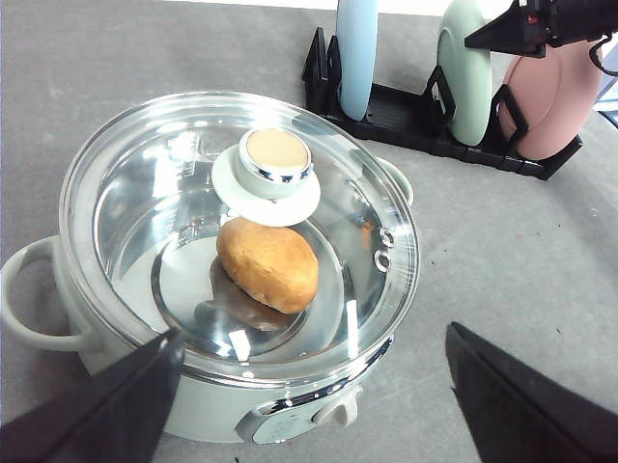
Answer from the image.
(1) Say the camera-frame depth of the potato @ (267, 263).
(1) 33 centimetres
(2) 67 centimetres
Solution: 1
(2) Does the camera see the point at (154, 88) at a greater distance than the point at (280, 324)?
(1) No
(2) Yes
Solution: 2
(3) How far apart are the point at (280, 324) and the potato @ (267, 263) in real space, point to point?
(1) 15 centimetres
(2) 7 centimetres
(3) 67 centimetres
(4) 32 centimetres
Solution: 2
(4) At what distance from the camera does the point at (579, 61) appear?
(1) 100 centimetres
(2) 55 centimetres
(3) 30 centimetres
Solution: 2
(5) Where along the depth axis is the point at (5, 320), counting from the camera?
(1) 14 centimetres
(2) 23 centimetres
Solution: 2
